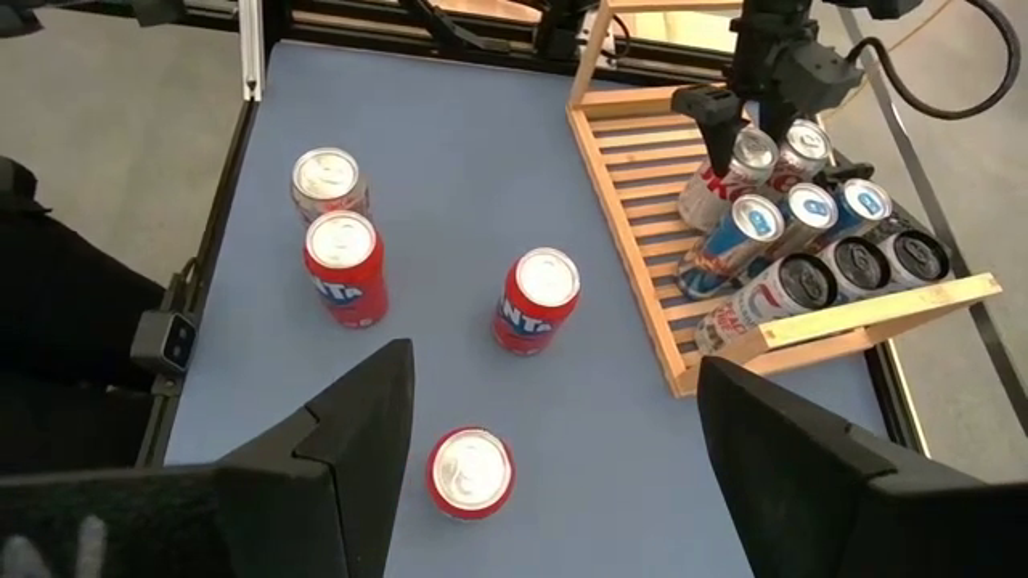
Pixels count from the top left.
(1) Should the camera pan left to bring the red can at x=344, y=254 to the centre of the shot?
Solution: yes
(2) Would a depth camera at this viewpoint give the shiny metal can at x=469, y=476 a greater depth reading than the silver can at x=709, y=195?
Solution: no
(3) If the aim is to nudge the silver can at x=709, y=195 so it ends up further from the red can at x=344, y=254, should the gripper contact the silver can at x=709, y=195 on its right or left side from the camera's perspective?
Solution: left
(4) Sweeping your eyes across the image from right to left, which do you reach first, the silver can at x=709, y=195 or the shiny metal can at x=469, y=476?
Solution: the silver can
